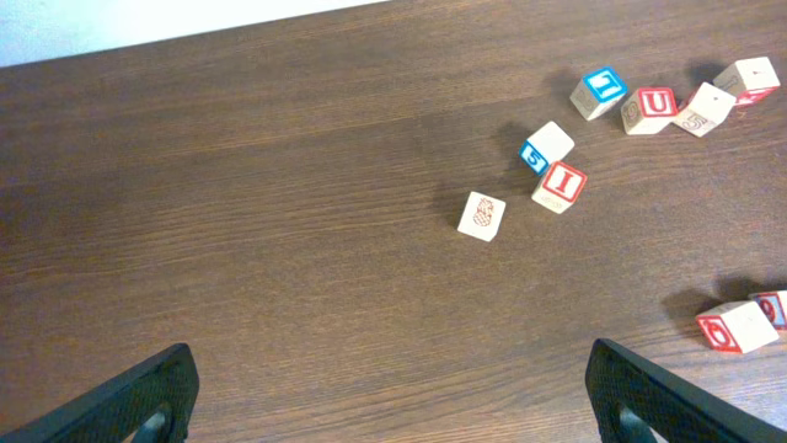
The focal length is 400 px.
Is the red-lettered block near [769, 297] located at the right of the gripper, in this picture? yep
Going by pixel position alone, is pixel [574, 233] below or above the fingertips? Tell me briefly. Pixel [574, 233] appears above the fingertips in the photo.
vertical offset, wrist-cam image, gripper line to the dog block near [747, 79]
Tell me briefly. A correction of 3.1 centimetres up.
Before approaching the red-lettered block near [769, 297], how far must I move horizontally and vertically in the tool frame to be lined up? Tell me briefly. Go 29.9 centimetres to the right and 12.0 centimetres down.
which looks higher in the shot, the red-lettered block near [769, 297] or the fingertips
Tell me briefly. In the shot, the red-lettered block near [769, 297] appears higher than the fingertips.
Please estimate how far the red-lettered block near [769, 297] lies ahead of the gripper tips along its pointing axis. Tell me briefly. Looks like 18.7 centimetres.
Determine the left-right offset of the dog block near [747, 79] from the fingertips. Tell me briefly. My estimate is 32.0 centimetres to the right.
